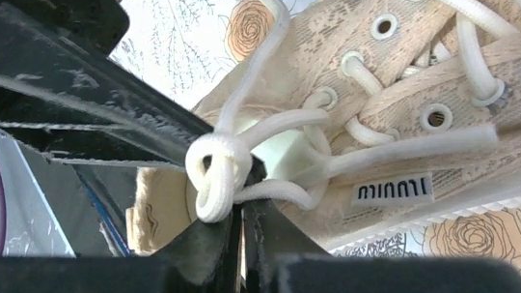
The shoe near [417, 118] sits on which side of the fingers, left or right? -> right
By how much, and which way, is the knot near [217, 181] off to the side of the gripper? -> left by 6 mm
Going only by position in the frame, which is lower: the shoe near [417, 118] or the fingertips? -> the fingertips
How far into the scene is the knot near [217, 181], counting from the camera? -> about 101 mm
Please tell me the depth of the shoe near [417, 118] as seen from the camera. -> about 120 mm
